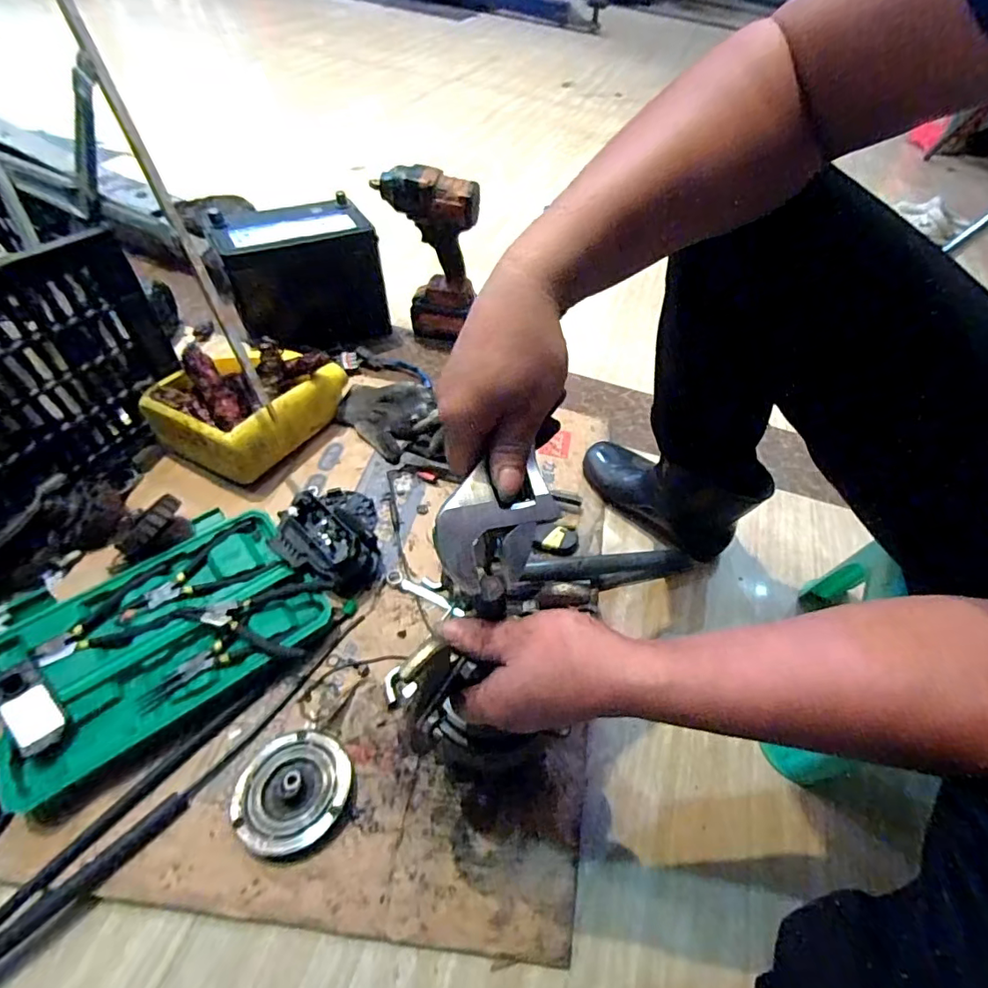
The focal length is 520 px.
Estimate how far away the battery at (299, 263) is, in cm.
90.2
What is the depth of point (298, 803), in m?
0.481
